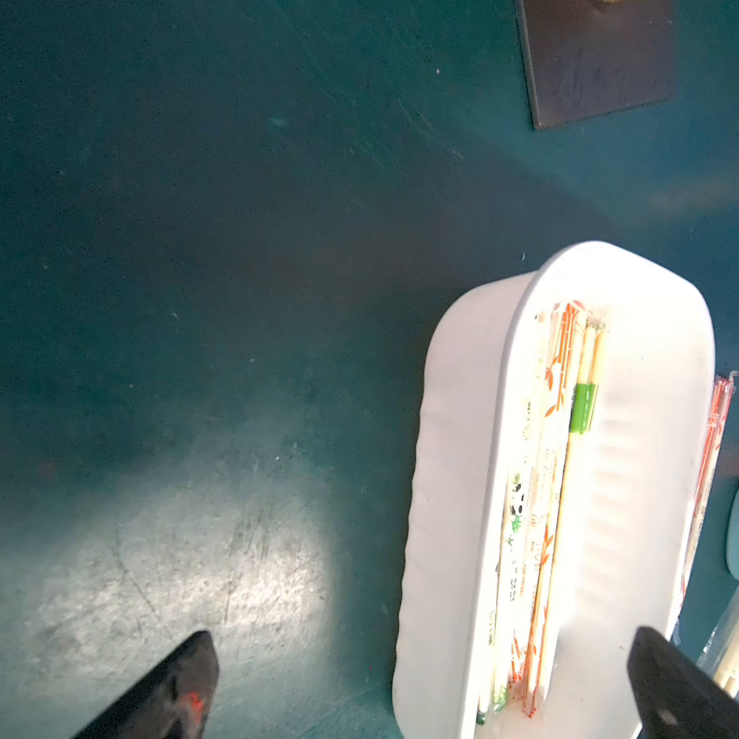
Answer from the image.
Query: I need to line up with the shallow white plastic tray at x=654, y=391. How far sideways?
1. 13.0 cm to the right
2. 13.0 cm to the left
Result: 1
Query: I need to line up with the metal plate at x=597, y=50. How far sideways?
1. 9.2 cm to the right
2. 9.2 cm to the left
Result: 1
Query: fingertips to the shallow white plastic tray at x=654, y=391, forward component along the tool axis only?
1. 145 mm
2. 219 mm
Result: 1
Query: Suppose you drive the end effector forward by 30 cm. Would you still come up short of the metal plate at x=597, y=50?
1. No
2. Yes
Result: 1
